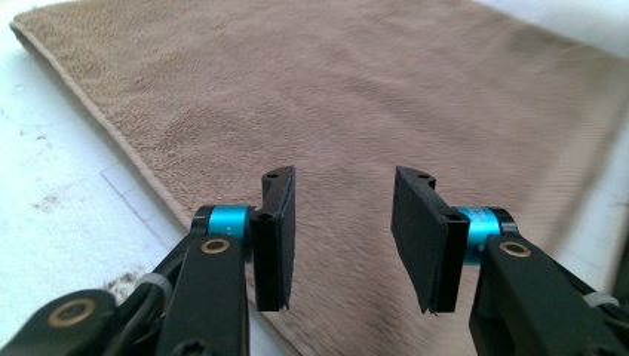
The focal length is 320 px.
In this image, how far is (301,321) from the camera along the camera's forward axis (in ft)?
0.445

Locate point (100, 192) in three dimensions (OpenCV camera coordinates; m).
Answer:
(-0.117, 0.008, 0.175)

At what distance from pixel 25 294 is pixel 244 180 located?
108 mm

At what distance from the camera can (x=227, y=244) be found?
71 millimetres

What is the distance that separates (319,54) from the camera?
0.268 meters

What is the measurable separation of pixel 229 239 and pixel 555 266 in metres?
0.068

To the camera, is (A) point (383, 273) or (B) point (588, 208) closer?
(A) point (383, 273)

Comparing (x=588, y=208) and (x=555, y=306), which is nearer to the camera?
(x=555, y=306)

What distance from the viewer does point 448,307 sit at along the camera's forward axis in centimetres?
7.8

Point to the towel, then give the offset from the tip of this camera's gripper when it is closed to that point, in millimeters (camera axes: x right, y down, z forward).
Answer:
(371, 95), offset (33, -67, 127)

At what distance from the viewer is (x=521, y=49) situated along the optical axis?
293 millimetres

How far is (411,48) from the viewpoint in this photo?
28.4 cm

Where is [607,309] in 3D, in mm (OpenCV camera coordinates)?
(53, 24, 58)

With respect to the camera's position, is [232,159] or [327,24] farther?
[327,24]

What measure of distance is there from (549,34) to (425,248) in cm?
34.2

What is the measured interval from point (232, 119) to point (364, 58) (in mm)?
127

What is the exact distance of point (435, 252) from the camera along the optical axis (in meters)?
0.075

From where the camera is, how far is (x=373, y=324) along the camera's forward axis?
5.36 inches
